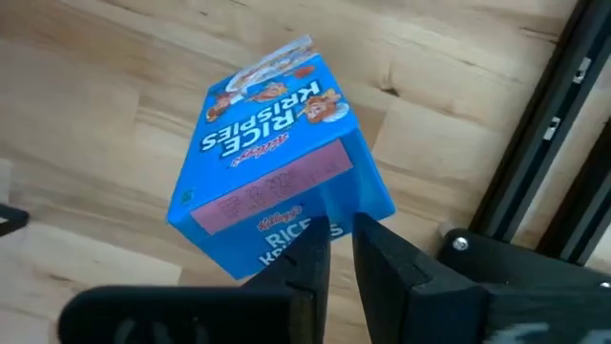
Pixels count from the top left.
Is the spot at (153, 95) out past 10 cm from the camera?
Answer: Yep
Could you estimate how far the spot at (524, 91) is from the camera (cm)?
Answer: 20.4 cm
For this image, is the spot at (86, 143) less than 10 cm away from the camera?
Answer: Nope
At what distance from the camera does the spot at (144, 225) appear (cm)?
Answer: 24.2 cm
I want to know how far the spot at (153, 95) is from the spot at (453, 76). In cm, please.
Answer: 20.6 cm
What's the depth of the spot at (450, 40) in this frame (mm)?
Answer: 199 mm
